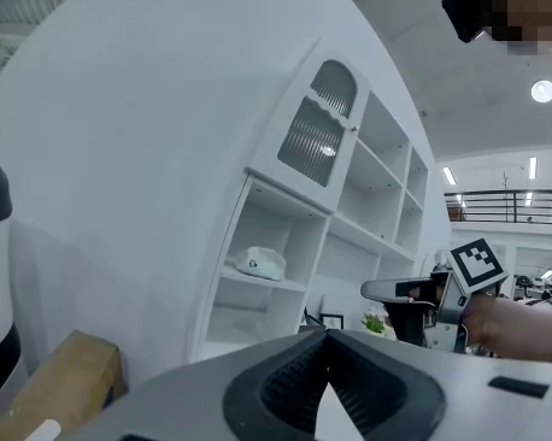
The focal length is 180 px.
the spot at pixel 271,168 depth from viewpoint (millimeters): 466
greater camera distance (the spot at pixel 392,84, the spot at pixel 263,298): spot at pixel 392,84
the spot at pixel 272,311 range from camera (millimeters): 648
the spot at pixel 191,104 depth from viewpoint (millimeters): 611
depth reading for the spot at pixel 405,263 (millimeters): 865
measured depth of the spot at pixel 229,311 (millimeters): 647
